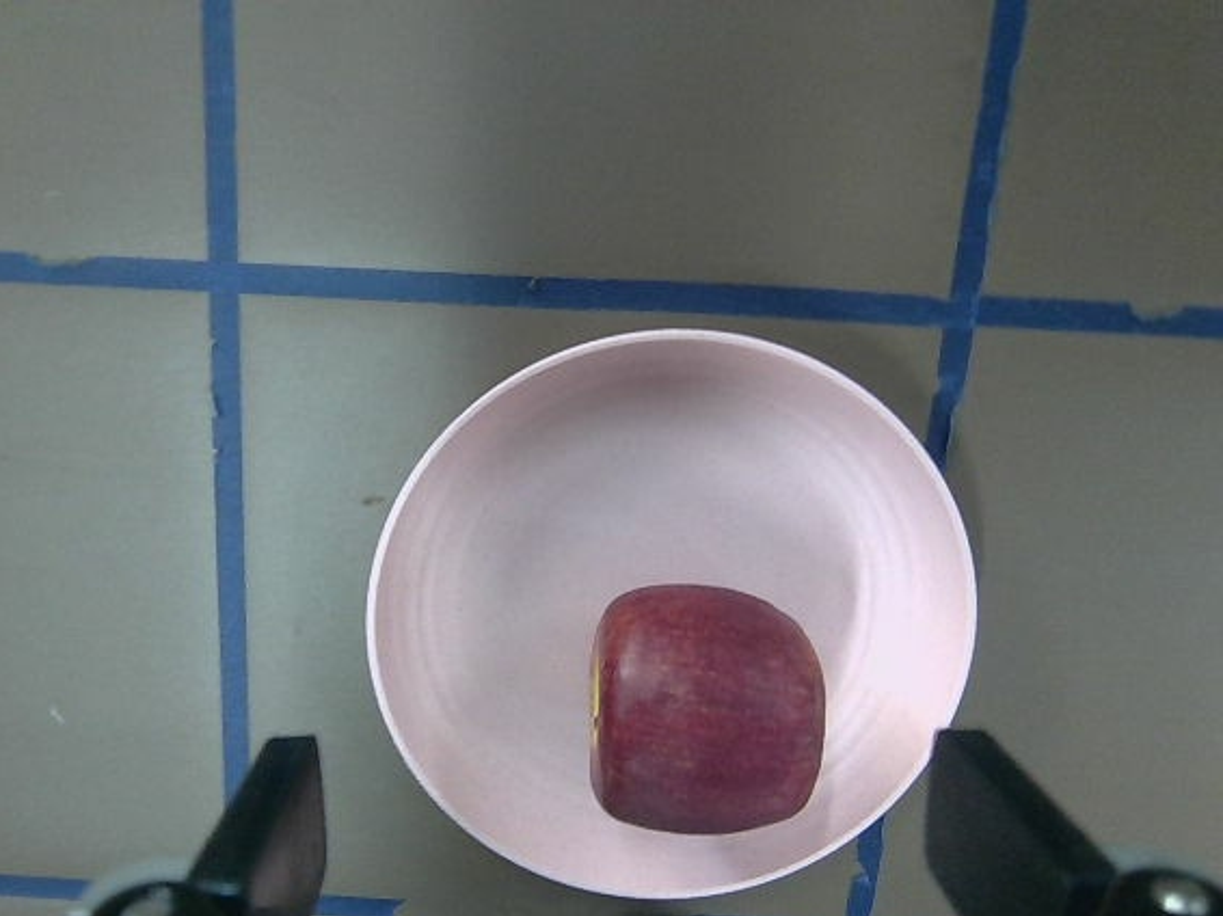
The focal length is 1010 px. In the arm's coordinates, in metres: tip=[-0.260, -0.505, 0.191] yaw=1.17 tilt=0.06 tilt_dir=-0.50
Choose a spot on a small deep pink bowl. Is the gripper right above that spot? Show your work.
Small deep pink bowl: pixel (644, 459)
Spot straight below the gripper: (599, 482)
Offset right in the picture ≈ 0.015 m
Offset up in the picture ≈ 0.008 m
Picture right, in the arm's axes = (cos(yaw), sin(yaw)) = (cos(1.17), sin(1.17)) = (0.390, 0.921)
Picture up, in the arm's axes = (-sin(yaw), cos(yaw)) = (-0.921, 0.390)
Move = offset right * picture right + offset up * picture up = 0.015 * (0.390, 0.921) + 0.008 * (-0.921, 0.390) = (-0.002, 0.017) m
New position = tip + move = (-0.260, -0.505) + (-0.002, 0.017) = (-0.262, -0.488) m
Distance to move = sqrt((-0.002)^2 + 0.017^2) = 0.017 m
Lined up (within 0.02 m)? 0.017 < 0.02, so yes
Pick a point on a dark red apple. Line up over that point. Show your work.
Dark red apple: pixel (707, 746)
Spot straight below the gripper: (599, 482)
Offset right in the picture ≈ 0.029 m
Offset up in the picture ≈ -0.057 m
Picture right, in the arm's axes = (cos(yaw), sin(yaw)) = (cos(1.17), sin(1.17)) = (0.390, 0.921)
Picture up, in the arm's axes = (-sin(yaw), cos(yaw)) = (-0.921, 0.390)
Move = offset right * picture right + offset up * picture up = 0.029 * (0.390, 0.921) + (-0.057) * (-0.921, 0.390) = (0.064, 0.004) m
New position = tip + move = (-0.260, -0.505) + (0.064, 0.004) = (-0.196, -0.501) m
Distance to move = sqrt(0.064^2 + 0.004^2) = 0.064 m
Already lined up (within 0.02 m)? 0.064 >= 0.02, so no
